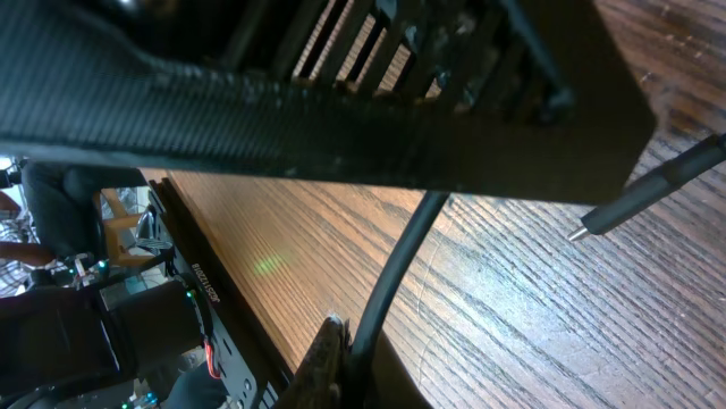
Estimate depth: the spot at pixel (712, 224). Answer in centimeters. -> 9.5 centimetres from the camera.
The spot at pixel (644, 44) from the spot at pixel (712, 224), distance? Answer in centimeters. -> I'd say 5.0 centimetres.
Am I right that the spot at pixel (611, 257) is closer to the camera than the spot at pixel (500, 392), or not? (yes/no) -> yes
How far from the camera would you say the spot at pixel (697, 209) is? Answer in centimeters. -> Looks like 9.6 centimetres.
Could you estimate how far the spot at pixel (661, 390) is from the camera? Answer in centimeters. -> 11.1 centimetres or so.
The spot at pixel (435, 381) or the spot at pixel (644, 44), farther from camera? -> That's the spot at pixel (435, 381).
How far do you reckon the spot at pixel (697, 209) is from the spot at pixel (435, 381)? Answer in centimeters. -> I get 13.0 centimetres.
